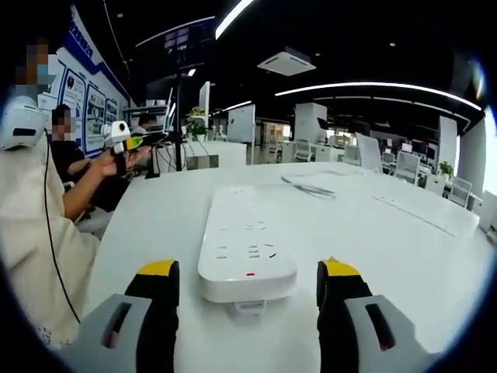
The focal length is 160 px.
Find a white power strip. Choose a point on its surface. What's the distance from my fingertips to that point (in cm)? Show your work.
Where the fingertips would meet: pixel (261, 256), depth ≈ 12.8 cm
White power strip: pixel (245, 249), depth ≈ 12.1 cm
Ahead = object depth - fingertip depth = 12.1 - 12.8 = -0.7 cm
Right of the fingertips ≈ -1.4 cm
Down from the fingertips ≈ -0.9 cm
Distance = √(ahead² + right² + down²) = √((-0.7)² + (-1.4)² + (-0.9)²) = 1.8 cm
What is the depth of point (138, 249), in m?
0.15
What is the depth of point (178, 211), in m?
0.26
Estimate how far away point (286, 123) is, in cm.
547.9
